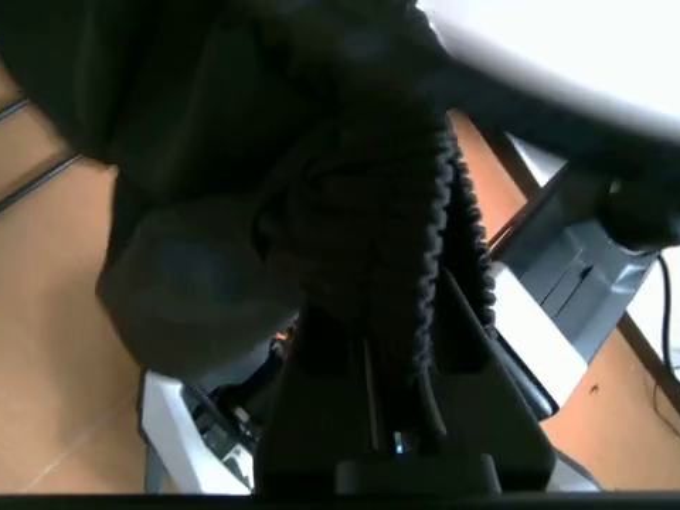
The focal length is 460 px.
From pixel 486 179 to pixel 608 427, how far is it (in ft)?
3.101

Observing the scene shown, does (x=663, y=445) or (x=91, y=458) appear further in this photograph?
(x=663, y=445)

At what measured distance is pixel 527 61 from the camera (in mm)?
1315

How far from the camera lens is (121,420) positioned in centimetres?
107.9

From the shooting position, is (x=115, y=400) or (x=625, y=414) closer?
(x=115, y=400)

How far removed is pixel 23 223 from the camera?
1044 mm

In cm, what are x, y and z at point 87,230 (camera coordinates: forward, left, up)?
(109.6, 60.1, 5.9)

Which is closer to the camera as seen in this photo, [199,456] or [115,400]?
[199,456]

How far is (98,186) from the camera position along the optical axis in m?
1.116

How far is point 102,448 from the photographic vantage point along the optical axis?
105.9 cm

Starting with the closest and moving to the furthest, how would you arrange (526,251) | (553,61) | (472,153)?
(526,251) → (553,61) → (472,153)

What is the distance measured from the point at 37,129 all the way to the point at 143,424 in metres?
0.718

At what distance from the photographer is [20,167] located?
1.047 metres

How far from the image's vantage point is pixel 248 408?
38.34 inches

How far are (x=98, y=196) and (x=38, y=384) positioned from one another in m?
0.450

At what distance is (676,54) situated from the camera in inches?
41.12

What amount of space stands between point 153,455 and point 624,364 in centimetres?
155.6

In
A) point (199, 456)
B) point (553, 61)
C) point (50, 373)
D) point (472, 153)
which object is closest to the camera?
point (199, 456)

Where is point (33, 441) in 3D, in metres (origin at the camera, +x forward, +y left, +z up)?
(1.009, 0.675, -0.410)

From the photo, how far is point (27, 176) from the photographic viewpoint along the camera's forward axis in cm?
105.1

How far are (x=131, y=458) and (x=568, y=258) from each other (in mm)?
1069

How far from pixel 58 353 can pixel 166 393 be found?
13.82 inches

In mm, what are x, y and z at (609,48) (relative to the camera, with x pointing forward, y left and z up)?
(1137, -670, 513)
